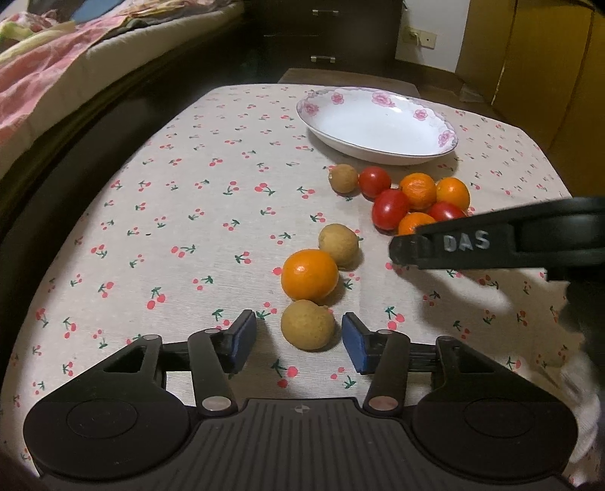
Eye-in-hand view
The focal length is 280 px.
Q1. If the robot picked up the mandarin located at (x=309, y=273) and carried it over to the white floral plate located at (x=373, y=125), would it move up or down in the image?
A1. up

Q2. is the small tan round fruit located at (x=307, y=324) more than 0.02 m across
Yes or no?
A2. yes

Q3. Moving the mandarin so it sits at the white floral plate located at (x=373, y=125): farther from the camera, or closer to the camera?
A3. farther

Q4. Destination is the small tan round fruit located at (x=307, y=324). Moving the white floral plate located at (x=373, y=125) there: closer to the camera or farther from the camera?
A4. closer

Q5. Tell me whether the white floral plate located at (x=373, y=125) needs to go down or up in the image to reach the small tan round fruit located at (x=307, y=324).
A5. down

